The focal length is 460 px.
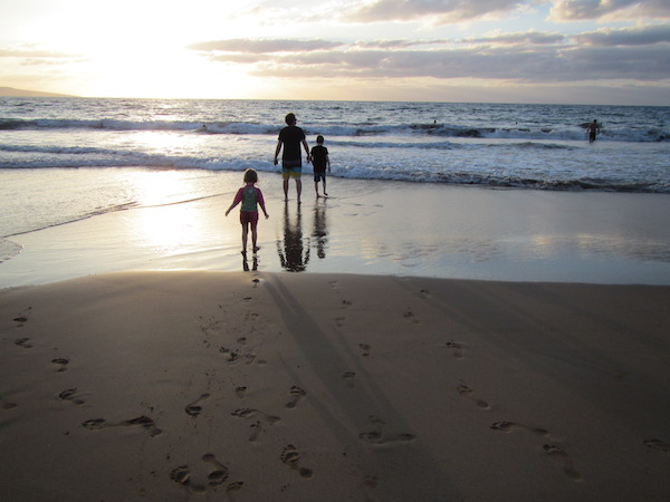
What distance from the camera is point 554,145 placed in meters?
25.5

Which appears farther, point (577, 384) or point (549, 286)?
point (549, 286)

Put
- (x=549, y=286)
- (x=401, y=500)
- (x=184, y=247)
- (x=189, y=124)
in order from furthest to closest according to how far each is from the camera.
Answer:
(x=189, y=124) > (x=184, y=247) > (x=549, y=286) > (x=401, y=500)

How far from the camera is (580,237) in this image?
7.60 m

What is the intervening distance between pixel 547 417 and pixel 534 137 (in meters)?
34.0

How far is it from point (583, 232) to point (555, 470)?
6438 millimetres

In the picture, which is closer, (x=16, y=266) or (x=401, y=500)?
(x=401, y=500)

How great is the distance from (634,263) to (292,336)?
16.5ft

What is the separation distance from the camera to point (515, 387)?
3.21 meters

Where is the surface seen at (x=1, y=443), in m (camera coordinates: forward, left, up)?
(2.67, 1.95, -1.13)

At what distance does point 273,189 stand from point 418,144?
49.1 ft

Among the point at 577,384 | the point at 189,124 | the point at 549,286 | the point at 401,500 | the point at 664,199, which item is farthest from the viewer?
the point at 189,124

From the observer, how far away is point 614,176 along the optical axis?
13938mm

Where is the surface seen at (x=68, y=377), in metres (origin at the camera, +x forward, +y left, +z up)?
(3.31, 1.94, -0.92)

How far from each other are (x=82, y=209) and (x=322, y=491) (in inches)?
366

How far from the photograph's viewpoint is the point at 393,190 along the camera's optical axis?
12406mm

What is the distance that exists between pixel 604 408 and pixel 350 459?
1.76m

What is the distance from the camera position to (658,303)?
4.71 m

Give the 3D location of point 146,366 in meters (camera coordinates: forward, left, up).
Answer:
(3.46, 1.43, -0.88)

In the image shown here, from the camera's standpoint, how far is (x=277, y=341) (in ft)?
12.6

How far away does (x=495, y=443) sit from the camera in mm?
2660

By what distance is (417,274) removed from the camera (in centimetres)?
561

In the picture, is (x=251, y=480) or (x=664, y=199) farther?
(x=664, y=199)
